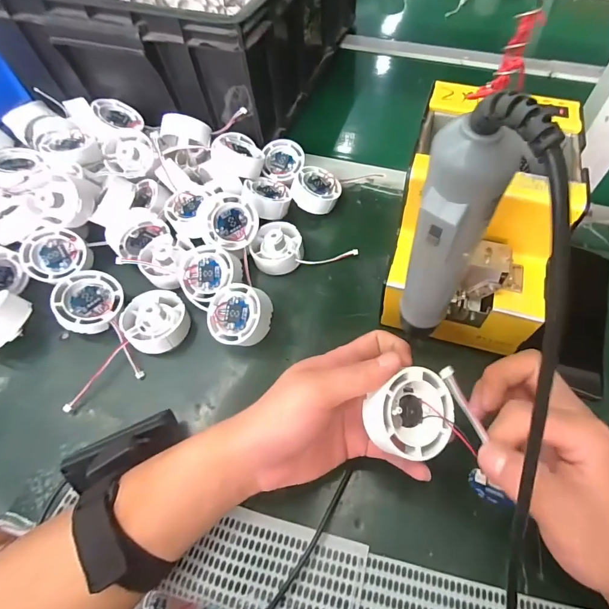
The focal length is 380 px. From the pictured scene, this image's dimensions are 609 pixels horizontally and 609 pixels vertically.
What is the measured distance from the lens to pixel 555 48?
0.763 metres

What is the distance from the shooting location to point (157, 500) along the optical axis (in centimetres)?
24.6

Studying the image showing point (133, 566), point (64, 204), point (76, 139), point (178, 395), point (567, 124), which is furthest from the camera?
point (76, 139)

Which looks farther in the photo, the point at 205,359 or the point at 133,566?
the point at 205,359

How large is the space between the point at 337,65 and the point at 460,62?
215mm

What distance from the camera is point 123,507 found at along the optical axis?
249 millimetres

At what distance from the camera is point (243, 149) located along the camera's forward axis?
1.391 feet

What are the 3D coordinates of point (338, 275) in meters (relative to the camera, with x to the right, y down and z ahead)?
(0.038, -0.033, 0.391)

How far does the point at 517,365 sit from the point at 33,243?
443 millimetres

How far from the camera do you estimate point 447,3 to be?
0.800 meters

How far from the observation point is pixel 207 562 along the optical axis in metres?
0.283

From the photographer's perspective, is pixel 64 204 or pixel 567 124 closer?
pixel 567 124

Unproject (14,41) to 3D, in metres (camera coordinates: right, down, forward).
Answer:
(-0.339, -0.315, 0.468)

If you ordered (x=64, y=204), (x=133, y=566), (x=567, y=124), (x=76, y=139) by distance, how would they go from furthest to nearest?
(x=76, y=139) → (x=64, y=204) → (x=567, y=124) → (x=133, y=566)

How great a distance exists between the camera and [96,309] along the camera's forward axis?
377mm

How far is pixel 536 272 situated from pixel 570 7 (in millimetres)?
848

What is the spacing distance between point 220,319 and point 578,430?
28.2 centimetres

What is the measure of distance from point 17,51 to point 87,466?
50.3 cm

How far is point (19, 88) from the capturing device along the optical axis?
54.7cm

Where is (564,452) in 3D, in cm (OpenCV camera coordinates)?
(13.7, 7.6, 19.1)

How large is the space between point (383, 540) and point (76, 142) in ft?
1.652

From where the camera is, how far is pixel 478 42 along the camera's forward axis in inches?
33.17
